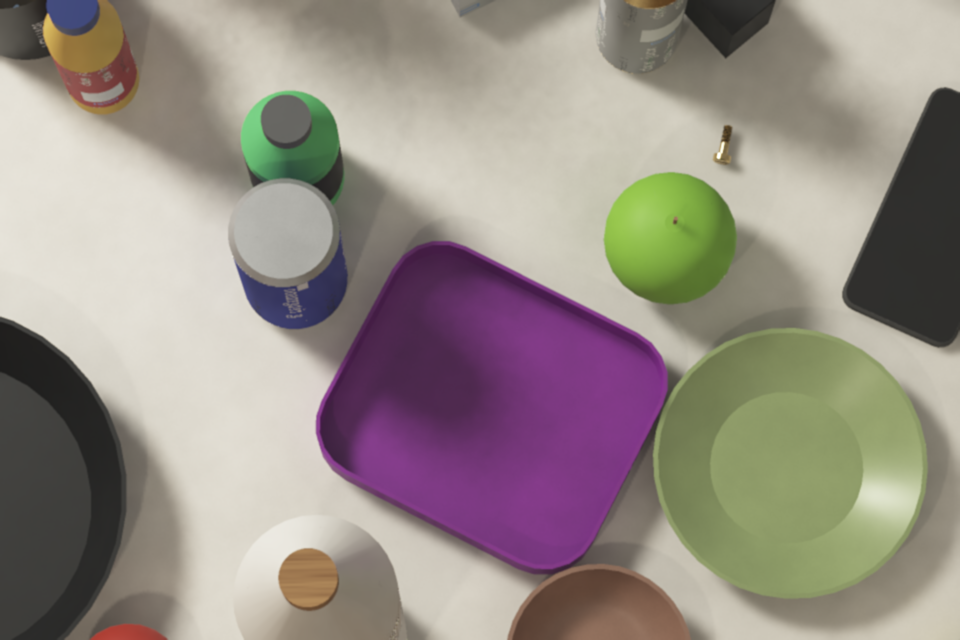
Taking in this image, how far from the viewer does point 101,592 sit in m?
1.711

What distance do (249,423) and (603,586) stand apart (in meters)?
0.242

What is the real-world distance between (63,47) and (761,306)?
46.2 centimetres

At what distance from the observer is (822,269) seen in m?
1.759

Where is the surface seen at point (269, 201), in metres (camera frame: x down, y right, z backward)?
(-0.070, -0.124, -1.641)

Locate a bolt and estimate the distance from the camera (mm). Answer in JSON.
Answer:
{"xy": [724, 147], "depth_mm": 1768}

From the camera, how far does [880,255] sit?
5.751 ft

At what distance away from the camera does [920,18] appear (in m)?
1.797

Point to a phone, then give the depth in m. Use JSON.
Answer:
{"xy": [917, 235], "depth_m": 1.756}

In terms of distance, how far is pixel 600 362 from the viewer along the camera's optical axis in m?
1.742

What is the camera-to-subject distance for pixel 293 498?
67.91 inches

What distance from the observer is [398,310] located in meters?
1.749

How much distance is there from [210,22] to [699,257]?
358 millimetres

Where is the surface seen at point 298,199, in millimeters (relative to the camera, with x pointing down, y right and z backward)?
(-71, -107, -1641)

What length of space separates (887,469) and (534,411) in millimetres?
221

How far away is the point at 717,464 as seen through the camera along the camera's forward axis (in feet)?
5.666
